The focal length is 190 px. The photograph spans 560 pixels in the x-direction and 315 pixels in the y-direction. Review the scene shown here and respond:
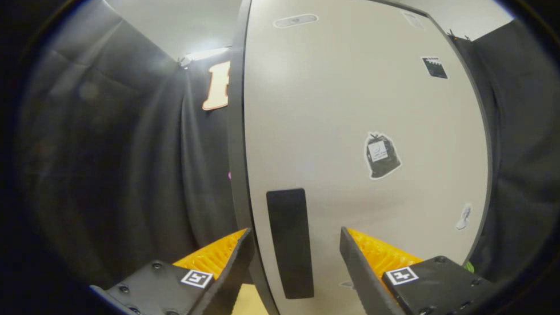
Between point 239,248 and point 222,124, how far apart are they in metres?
0.73

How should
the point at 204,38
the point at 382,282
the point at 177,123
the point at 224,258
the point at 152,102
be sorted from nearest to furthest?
the point at 382,282, the point at 224,258, the point at 152,102, the point at 177,123, the point at 204,38

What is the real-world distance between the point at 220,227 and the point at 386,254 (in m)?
0.76

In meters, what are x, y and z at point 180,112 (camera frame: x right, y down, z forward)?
(-0.509, -0.255, 0.826)

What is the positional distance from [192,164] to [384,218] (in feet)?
2.61

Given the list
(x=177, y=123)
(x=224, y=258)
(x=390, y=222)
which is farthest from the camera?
(x=177, y=123)

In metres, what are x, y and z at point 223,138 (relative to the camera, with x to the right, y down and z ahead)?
(-0.238, -0.090, 0.762)

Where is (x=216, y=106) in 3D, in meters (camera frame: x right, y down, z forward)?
(-0.288, -0.261, 0.781)

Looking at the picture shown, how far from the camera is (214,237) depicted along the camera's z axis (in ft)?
2.38

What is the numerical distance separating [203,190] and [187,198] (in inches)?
3.90

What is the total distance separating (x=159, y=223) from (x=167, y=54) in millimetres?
949

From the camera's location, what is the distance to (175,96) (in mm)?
805

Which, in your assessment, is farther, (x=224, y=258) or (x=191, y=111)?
(x=191, y=111)

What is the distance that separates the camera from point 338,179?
0.525ft

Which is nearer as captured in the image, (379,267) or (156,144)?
(379,267)

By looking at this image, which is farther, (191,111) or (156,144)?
(191,111)

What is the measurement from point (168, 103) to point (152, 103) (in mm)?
100

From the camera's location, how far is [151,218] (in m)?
0.60

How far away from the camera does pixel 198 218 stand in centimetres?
74.7

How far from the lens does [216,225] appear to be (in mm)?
728

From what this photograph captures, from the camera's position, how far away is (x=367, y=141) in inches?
6.26

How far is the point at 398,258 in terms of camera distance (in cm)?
8.0

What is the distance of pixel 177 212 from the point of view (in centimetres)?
71.6
